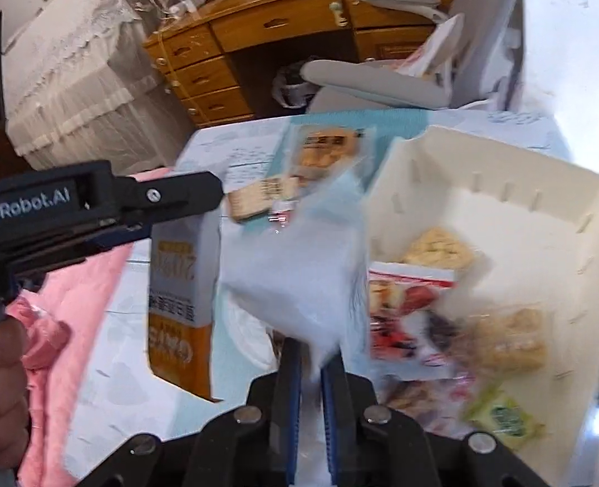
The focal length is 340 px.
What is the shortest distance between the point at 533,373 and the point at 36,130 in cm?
241.9

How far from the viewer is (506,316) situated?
0.884 feet

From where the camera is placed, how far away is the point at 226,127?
2.037 feet

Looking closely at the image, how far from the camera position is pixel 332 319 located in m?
0.110

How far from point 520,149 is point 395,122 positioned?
0.750 ft

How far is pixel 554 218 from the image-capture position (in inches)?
12.45

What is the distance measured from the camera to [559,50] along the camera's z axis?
29.4 centimetres

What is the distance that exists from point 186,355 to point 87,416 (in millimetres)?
400

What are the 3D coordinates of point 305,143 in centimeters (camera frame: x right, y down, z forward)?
(0.8, -13.4, 44.2)

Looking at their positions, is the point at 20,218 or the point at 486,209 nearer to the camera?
the point at 20,218

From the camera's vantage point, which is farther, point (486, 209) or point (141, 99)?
point (141, 99)

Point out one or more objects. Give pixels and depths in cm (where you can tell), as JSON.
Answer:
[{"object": "white bin", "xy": [580, 220], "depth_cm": 29.1}, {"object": "blurred pale blue packet", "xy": [291, 275]}]

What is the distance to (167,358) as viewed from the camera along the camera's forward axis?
163mm

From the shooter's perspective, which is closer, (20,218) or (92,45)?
(20,218)

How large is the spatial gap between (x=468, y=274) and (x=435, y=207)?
0.312ft

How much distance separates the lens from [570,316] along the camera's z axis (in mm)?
260

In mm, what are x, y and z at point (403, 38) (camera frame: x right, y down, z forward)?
(332, -670, 925)

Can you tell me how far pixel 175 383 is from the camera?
0.527 feet
